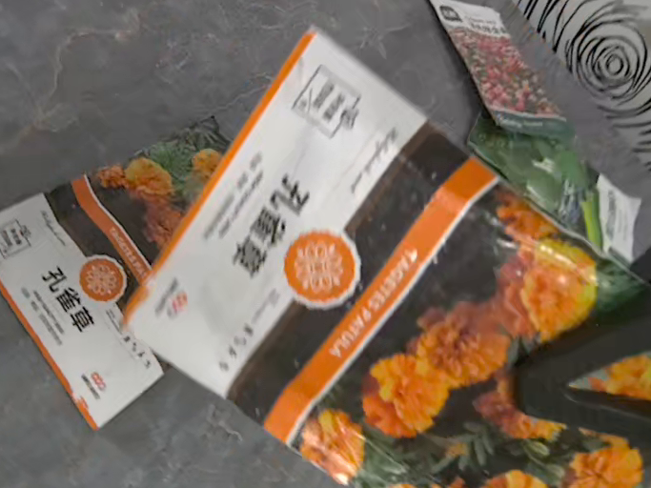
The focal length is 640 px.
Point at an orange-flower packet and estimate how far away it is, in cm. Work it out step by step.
Location: (350, 293)
Edges: (213, 175), (641, 484)
Span in the image = sqrt((641 - 213)^2 + (484 - 175)^2) = 528 px
Real span: about 17.1 cm
Distance = focal length * real span / span in the image = 640 * 17.1 / 528 = 20.7 cm
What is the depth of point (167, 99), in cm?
42.5
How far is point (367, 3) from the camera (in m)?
0.600
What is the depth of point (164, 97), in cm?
42.4
